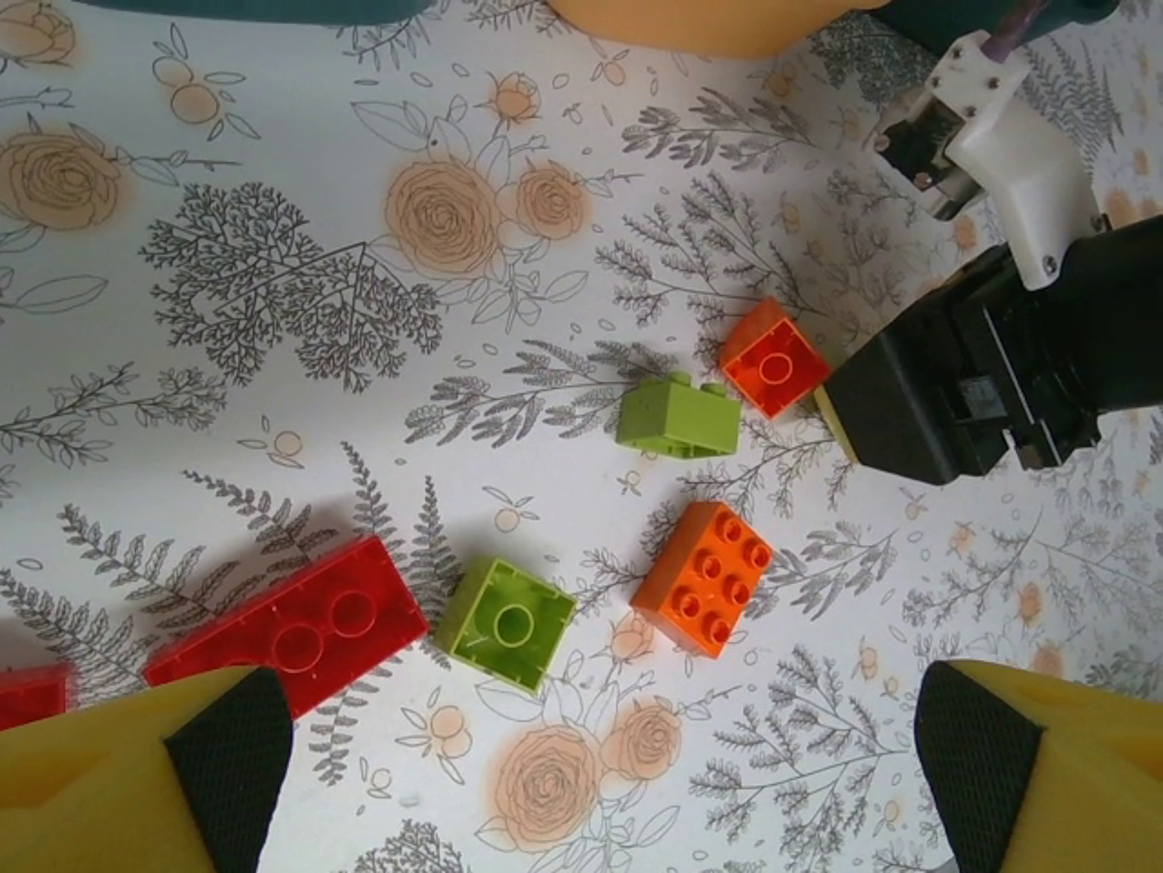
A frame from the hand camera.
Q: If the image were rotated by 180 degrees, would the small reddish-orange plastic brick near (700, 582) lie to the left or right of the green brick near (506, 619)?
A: left
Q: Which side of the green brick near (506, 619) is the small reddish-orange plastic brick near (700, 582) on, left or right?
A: right
